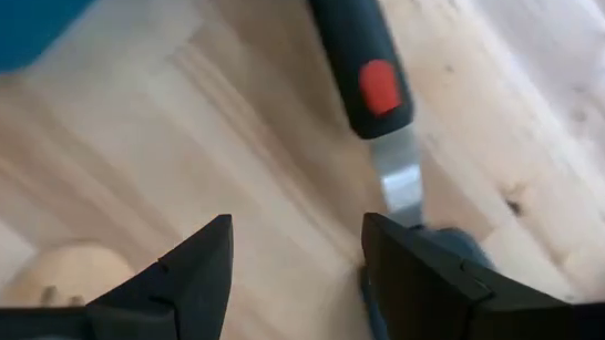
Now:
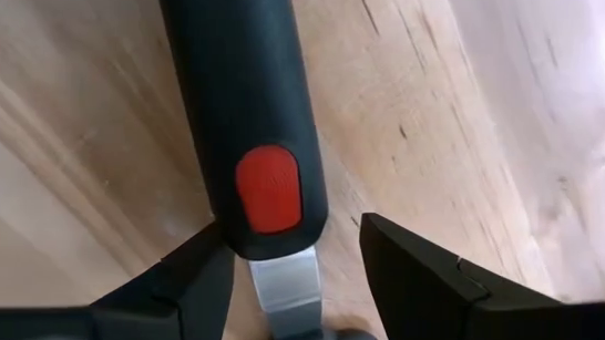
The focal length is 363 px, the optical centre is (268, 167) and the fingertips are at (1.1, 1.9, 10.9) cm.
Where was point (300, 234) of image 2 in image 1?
[401, 114]
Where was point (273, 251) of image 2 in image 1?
[386, 128]
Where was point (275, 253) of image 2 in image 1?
[387, 129]
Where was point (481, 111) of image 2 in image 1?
[500, 46]
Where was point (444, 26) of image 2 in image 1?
out of view
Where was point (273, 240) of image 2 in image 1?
[384, 119]
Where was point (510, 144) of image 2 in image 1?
[528, 66]
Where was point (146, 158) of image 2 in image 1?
[293, 105]
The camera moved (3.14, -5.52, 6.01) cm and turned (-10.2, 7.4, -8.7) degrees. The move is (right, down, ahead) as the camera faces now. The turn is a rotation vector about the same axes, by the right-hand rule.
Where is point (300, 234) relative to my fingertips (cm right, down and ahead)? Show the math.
Same point in image 1: (401, 114)
Lens distortion: small
With the camera's turn undone = (401, 114) rotated by (10.2, -7.4, 8.7) degrees = (365, 67)
Disparity in y = 67 - 234 = -167 px
Pixels from centre = 67 - 167 = -100 px
Depth = (focal length * move down - pixels from centre * move ahead) / disparity = (363 * (-5.52) - (-100) * 6.01) / (-167) = (-2003.76 - (-601)) / (-167) = -1402.76 / (-167) = 8.4 cm
Right of the camera = (x - centre x) * depth / focal length = (300 - 268) * 8.4 / 363 = 0.7 cm
Down from the camera = (y - centre y) * depth / focal length = (234 - 167) * 8.4 / 363 = 1.6 cm
Offset = (right, down, depth) - fingertips = (0.7, 1.6, 8.4) - (1.1, 1.9, 10.9) = (-0.4, -0.3, -2.5) cm
Between the fingers? maybe
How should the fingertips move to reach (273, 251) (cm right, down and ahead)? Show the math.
Same point in image 1: (386, 128)
Lens distortion: small
With the camera's turn undone = (386, 128) rotated by (10.2, -7.4, 8.7) degrees = (348, 78)
Disparity in y = 78 - 251 = -173 px
Pixels from centre = 78 - 167 = -89 px
Depth = (focal length * move down - pixels from centre * move ahead) / disparity = (363 * (-5.52) - (-89) * 6.01) / (-173) = (-2003.76 - (-534.89)) / (-173) = -1468.87 / (-173) = 8.5 cm
Right of the camera = (x - centre x) * depth / focal length = (273 - 268) * 8.5 / 363 = 0.1 cm
Down from the camera = (y - centre y) * depth / focal length = (251 - 167) * 8.5 / 363 = 2.0 cm
Offset = (right, down, depth) - fingertips = (0.1, 2.0, 8.5) - (1.1, 1.9, 10.9) = (-1.0, 0.1, -2.4) cm
Between the fingers? yes
